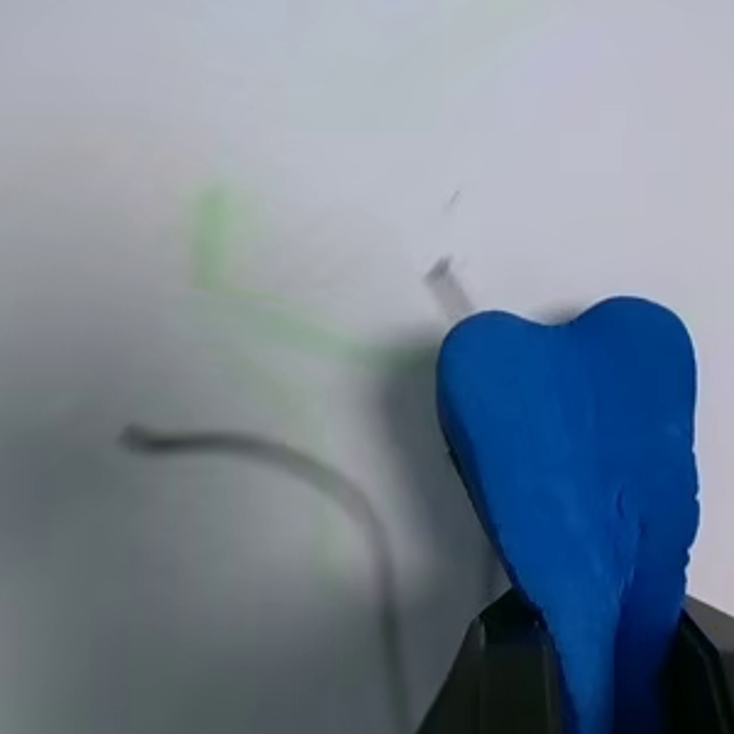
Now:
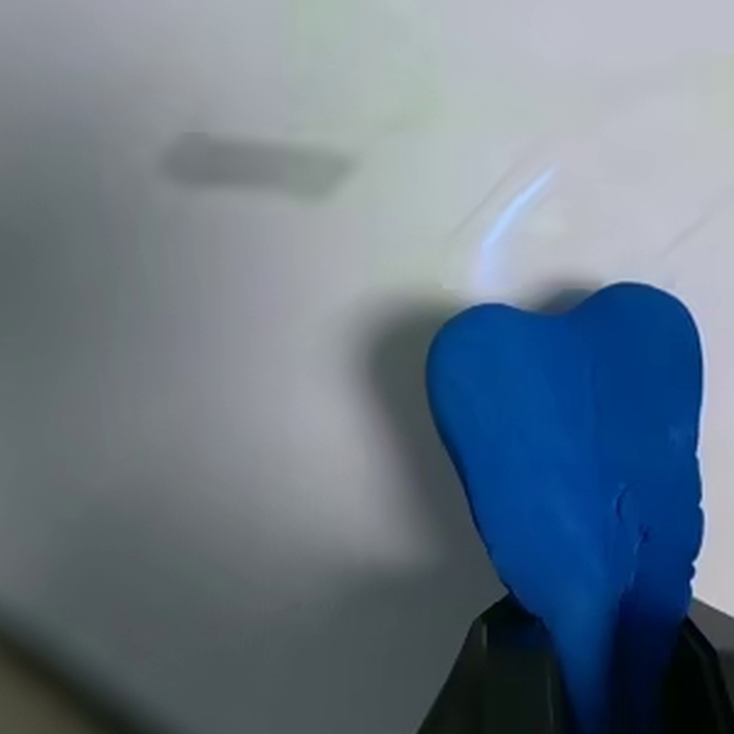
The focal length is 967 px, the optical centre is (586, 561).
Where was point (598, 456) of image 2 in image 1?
moved
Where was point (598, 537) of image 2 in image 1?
moved
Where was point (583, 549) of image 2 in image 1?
moved
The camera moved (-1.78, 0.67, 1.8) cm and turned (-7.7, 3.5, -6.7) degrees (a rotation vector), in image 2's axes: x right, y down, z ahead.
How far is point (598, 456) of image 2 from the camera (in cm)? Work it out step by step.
In image 1: it moved, so can't triangulate
Depth by eye ≈ 11.5 cm
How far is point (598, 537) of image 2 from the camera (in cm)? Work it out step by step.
In image 1: it moved, so can't triangulate
Depth by eye ≈ 11.3 cm
